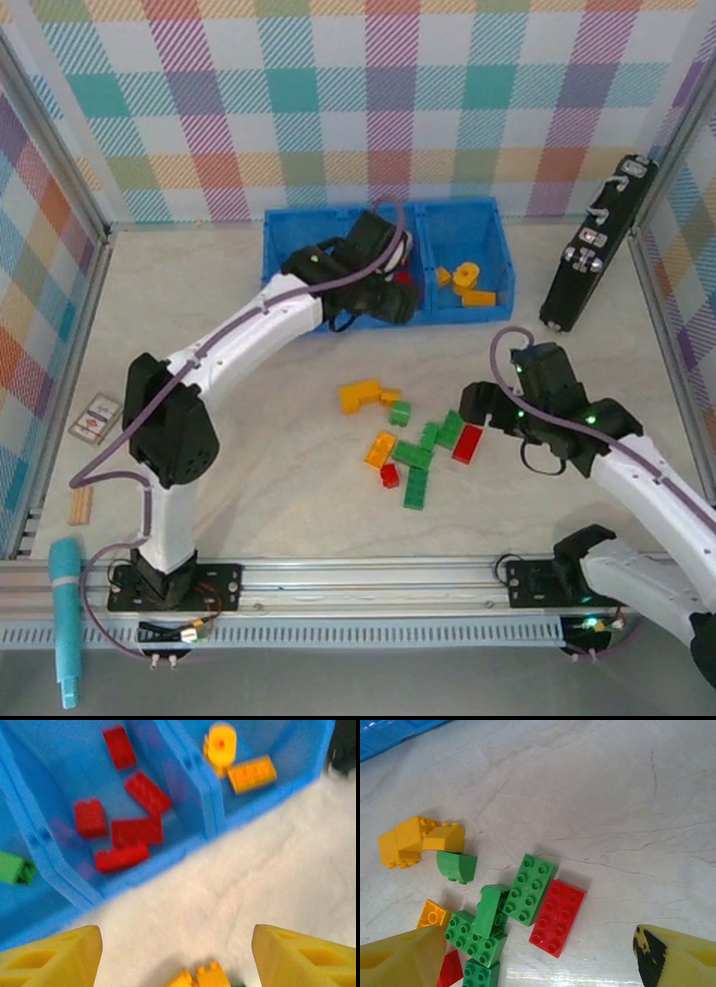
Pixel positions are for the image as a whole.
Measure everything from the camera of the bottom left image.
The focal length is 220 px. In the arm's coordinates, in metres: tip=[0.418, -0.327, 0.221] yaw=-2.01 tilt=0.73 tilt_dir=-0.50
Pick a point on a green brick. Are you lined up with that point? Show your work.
Green brick: at (14, 869)
Going straight down, the gripper lands at: (167, 922)
Gap right in the picture ≈ -0.180 m
Gap up in the picture ≈ 0.061 m
Picture right, in the arm's axes = (cos(yaw), sin(yaw)) = (cos(-2.01), sin(-2.01)) = (-0.425, -0.905)
Picture up, in the arm's axes = (-sin(yaw), cos(yaw)) = (0.905, -0.425)
Move = gap right · picture right + gap up · picture up = -0.180 · (-0.425, -0.905) + 0.061 · (0.905, -0.425) = (0.132, 0.137) m
New position = tip + move = (0.418, -0.327) + (0.132, 0.137) = (0.550, -0.190) m
Length of the move = √(0.132² + 0.137²) = 0.190 m
Lined up (within 0.02 m)? 0.190 ≥ 0.02, so no
